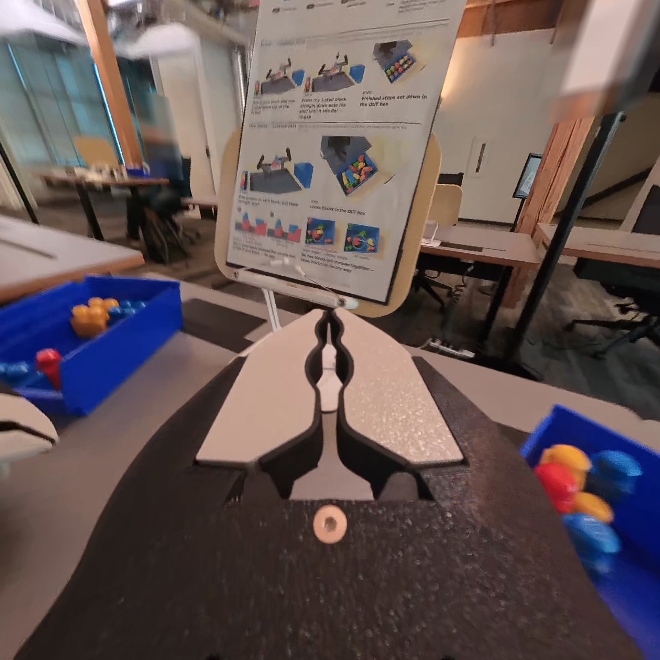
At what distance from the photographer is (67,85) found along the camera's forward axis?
4.905 metres

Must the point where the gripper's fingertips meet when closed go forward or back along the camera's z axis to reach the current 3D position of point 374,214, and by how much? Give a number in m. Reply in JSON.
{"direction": "forward", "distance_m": 0.206}

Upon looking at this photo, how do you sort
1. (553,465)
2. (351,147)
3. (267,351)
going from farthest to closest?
1. (351,147)
2. (553,465)
3. (267,351)

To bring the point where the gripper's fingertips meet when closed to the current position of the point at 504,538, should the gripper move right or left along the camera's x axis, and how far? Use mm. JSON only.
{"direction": "right", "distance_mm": 32}

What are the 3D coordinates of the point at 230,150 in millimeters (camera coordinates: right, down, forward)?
(-157, -284, 438)

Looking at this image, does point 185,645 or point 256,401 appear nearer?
point 185,645

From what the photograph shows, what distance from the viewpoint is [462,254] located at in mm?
1424

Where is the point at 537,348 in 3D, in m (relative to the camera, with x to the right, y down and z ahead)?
(1.429, 0.129, 1.908)

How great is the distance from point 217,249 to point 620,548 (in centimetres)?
63.6

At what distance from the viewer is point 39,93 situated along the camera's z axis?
184.24 inches

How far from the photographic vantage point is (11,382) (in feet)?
1.304

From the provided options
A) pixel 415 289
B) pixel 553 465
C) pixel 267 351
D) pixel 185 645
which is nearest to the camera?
pixel 185 645

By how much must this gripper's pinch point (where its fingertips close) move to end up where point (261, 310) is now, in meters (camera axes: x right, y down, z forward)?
(-0.175, -0.041, 0.561)

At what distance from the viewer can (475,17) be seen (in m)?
4.607

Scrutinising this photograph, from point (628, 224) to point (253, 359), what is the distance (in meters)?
6.758

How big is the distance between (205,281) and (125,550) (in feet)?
9.838

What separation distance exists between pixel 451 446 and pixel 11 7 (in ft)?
21.949

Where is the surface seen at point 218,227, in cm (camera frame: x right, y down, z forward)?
(-18.9, -17.3, 46.7)

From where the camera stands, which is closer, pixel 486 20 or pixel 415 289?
pixel 415 289

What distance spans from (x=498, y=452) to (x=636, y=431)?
55.7 centimetres

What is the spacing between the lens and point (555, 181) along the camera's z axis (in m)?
1.932

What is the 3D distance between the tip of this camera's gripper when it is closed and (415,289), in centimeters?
256.7

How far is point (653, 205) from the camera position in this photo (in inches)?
68.19

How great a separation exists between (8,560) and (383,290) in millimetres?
461

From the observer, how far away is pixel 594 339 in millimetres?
2037

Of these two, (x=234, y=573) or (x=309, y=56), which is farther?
(x=309, y=56)

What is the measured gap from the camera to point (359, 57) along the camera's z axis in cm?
34.1
